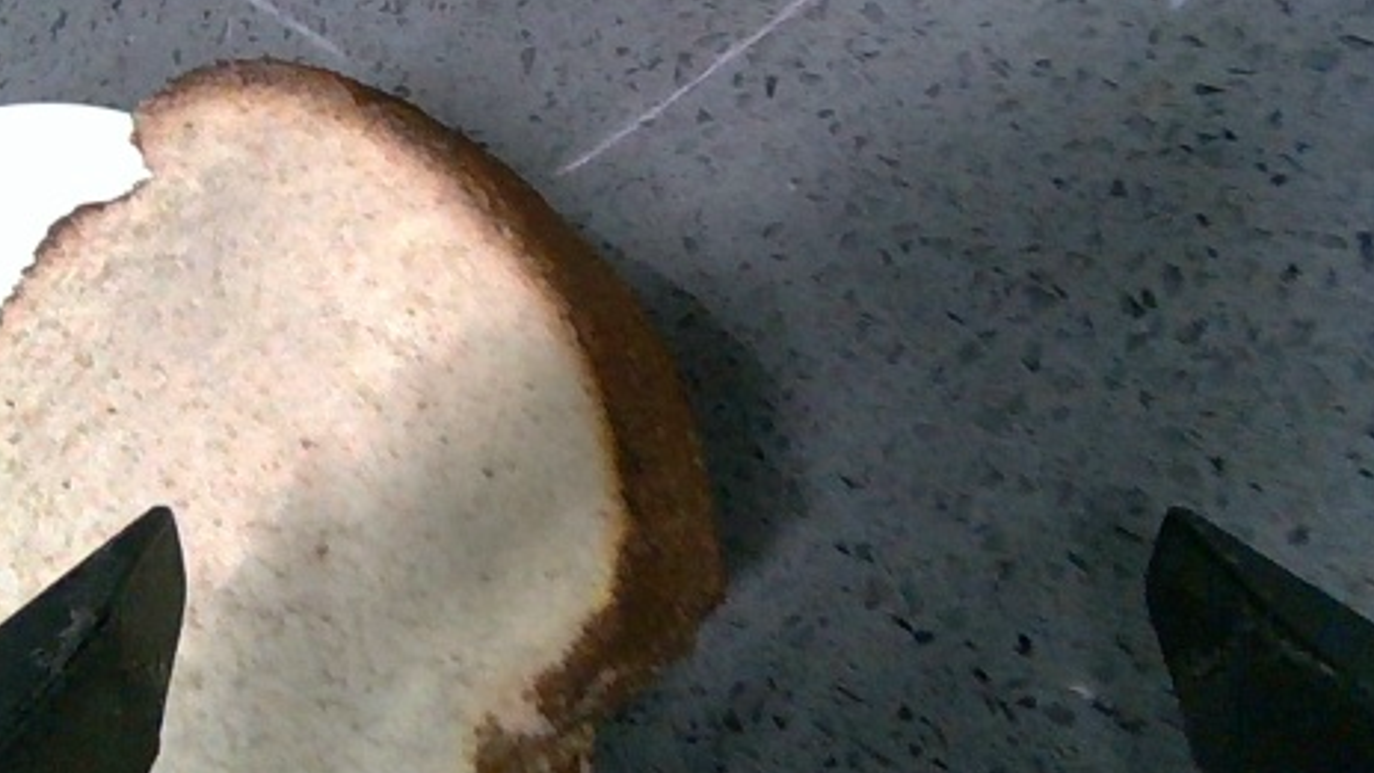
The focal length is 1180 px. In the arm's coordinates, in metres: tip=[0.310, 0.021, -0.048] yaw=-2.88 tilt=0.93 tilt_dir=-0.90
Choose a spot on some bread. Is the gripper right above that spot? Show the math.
Bread: at (282, 531)
Where the gripper would land: (638, 539)
Gap right in the picture ≈ -0.042 m
Gap up in the picture ≈ 0.003 m
Picture right, in the arm's axes = (cos(yaw), sin(yaw)) = (cos(-2.88), sin(-2.88)) = (-0.966, -0.259)
Picture up, in the arm's axes = (-sin(yaw), cos(yaw)) = (0.259, -0.966)
Move = gap right × picture right + gap up × picture up = -0.042 × (-0.966, -0.259) + 0.003 × (0.259, -0.966) = (0.041, 0.008) m
Goal = tip + move = (0.310, 0.021) + (0.041, 0.008) = (0.351, 0.029) m
Distance to move = √(0.041² + 0.008²) = 0.042 m
Lined up (within 0.02 m)? 0.042 ≥ 0.02, so no
